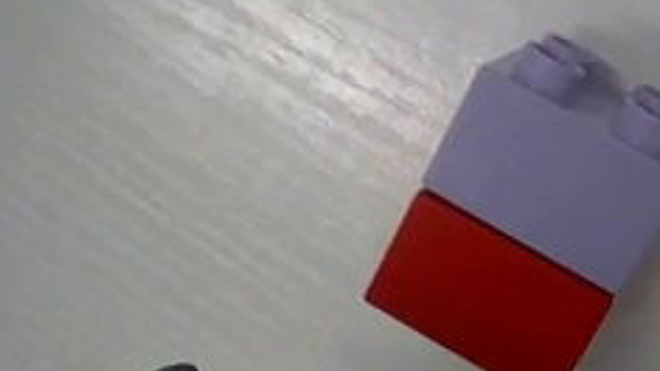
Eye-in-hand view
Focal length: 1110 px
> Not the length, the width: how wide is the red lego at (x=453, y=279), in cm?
1.9
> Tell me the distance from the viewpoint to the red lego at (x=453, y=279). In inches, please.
6.2
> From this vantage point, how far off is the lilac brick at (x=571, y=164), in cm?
15.1
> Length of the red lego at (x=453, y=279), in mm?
31
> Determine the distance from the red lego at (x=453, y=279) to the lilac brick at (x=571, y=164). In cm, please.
2.3
